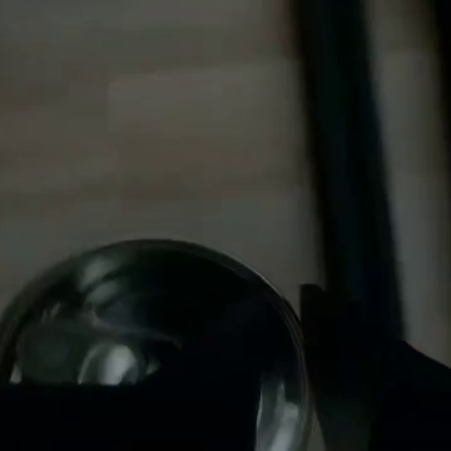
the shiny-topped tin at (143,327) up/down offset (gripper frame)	down 2.5 centimetres
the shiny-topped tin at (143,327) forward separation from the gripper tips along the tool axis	2.2 centimetres
